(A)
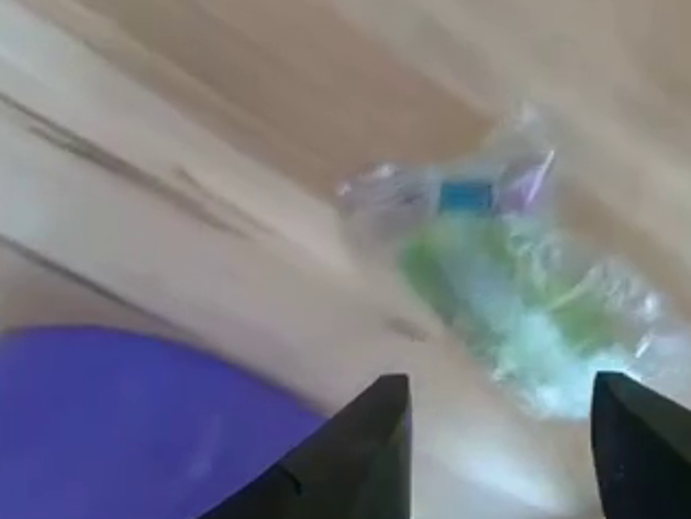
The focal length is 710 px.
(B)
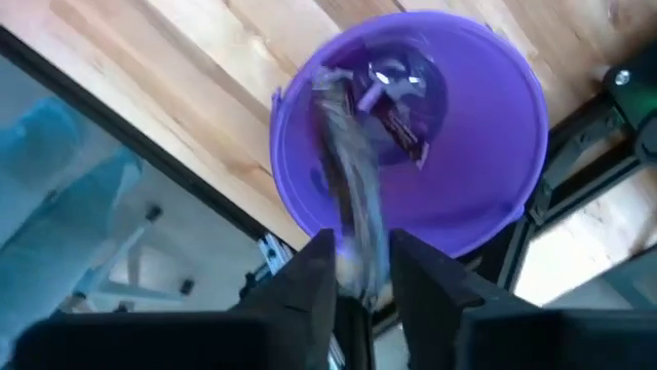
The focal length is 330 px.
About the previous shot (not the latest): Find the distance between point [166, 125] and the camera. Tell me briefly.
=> I'd say 117 mm.
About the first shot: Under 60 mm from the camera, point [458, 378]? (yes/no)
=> no
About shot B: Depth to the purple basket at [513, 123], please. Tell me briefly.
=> Around 183 mm.
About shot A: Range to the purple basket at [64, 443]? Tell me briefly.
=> It's about 147 mm away.
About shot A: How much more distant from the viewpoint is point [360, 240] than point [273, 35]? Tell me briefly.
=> Depth difference is 26 mm.
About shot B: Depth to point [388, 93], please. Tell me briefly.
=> That's 246 mm.
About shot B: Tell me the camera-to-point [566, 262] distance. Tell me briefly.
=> 355 mm, roughly.
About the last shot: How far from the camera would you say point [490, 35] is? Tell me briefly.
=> Around 149 mm.
